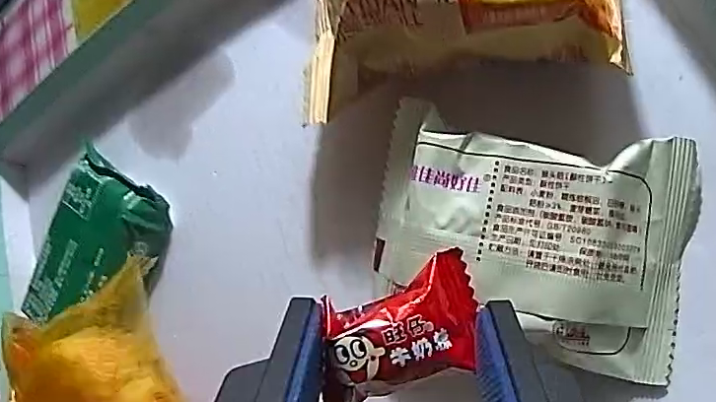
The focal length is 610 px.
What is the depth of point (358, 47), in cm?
16.7
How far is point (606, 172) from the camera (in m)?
0.14
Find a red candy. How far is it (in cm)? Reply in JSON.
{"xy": [409, 335], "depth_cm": 11.8}
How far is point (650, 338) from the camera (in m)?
0.14
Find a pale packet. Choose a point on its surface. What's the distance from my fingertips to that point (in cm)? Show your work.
Where the fingertips would meet: at (395, 323), depth ≈ 12.9 cm
Pale packet: at (579, 242), depth ≈ 14.2 cm
Ahead = object depth - fingertip depth = 14.2 - 12.9 = 1.3 cm
Right of the fingertips ≈ 4.5 cm
Down from the fingertips ≈ -1.5 cm
Straight-line distance = sqrt(ahead^2 + right^2 + down^2) = sqrt(1.3^2 + 4.5^2 + (-1.5)^2) = 4.9 cm
